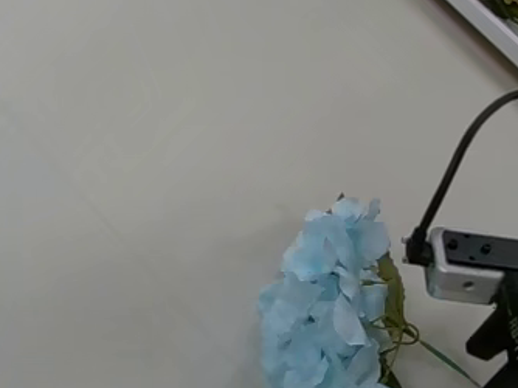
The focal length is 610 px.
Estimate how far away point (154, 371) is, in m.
0.38
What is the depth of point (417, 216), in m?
0.53
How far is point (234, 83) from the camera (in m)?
0.55
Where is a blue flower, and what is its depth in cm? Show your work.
Location: (320, 340)
Opposite edges: (263, 335), (379, 319)
Size in the image = sqrt((379 - 263)^2 + (335 - 319)^2) = 117 px
Actual size ≈ 7.5 cm
Distance = focal length * actual size / size in the image = 610 * 7.5 / 117 = 39.1 cm
